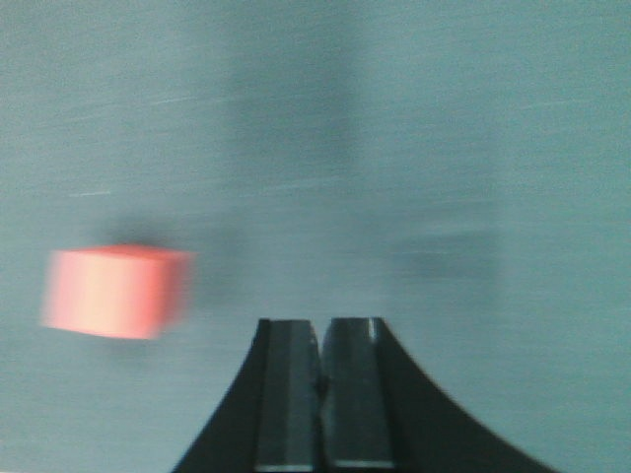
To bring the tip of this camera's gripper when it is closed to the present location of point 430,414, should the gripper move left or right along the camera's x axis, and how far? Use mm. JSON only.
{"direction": "right", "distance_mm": 19}

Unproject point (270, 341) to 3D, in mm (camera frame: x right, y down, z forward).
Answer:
(-9, 25, 102)

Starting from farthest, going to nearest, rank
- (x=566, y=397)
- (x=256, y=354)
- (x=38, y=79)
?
(x=38, y=79) → (x=566, y=397) → (x=256, y=354)

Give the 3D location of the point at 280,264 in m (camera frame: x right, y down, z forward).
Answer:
(-0.016, 0.020, 0.222)

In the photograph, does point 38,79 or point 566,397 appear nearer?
point 566,397

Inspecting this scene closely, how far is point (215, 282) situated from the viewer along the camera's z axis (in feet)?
0.75

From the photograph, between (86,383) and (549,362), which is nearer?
(549,362)

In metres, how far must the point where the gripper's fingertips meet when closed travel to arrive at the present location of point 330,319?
0.10

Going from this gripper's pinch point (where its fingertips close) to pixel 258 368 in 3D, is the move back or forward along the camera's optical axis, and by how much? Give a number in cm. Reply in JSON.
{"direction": "back", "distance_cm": 2.7}

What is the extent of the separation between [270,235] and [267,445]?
0.501ft

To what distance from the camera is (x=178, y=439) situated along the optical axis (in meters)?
0.23

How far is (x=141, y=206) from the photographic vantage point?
232mm

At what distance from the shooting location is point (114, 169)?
23.4cm

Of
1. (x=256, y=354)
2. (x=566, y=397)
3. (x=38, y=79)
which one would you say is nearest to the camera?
(x=256, y=354)

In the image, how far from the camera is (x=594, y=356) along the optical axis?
199 millimetres

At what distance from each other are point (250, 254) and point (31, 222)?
11.2cm

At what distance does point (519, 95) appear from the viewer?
0.666 feet

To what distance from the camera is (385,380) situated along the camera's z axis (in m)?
0.09

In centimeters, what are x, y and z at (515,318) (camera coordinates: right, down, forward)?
(8.4, 4.1, 20.6)

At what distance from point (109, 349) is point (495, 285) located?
0.18 metres

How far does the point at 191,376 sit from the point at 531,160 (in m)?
0.18

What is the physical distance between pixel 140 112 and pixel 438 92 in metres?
0.14

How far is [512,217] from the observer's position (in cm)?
20.5

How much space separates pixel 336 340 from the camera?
10.4 cm

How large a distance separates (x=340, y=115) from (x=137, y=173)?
0.10 meters

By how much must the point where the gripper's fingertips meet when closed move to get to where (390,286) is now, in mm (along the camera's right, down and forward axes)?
(33, -1, 94)
